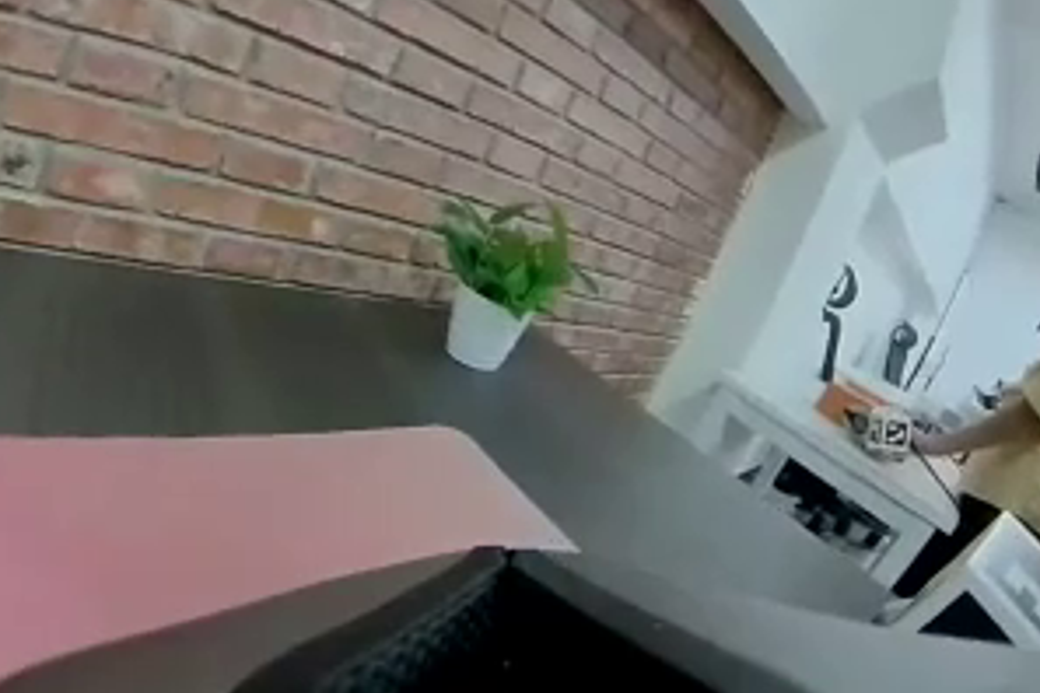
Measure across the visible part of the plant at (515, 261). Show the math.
Physical size ~ 14.0 cm
Edge pixels: (495, 212), (537, 312)
Apparent size = sqrt((537 - 495)**2 + (312 - 212)**2) = 108 px
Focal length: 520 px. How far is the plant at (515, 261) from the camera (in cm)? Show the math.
Distance from the camera = focal length * physical size / apparent size = 520 * 14.0 / 108 = 67.4 cm
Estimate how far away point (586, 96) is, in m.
0.854
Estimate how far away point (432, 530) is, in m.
0.365
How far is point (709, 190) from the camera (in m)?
1.198
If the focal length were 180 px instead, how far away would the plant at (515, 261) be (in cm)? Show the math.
Distance from the camera = focal length * physical size / apparent size = 180 * 14.0 / 108 = 23.3 cm
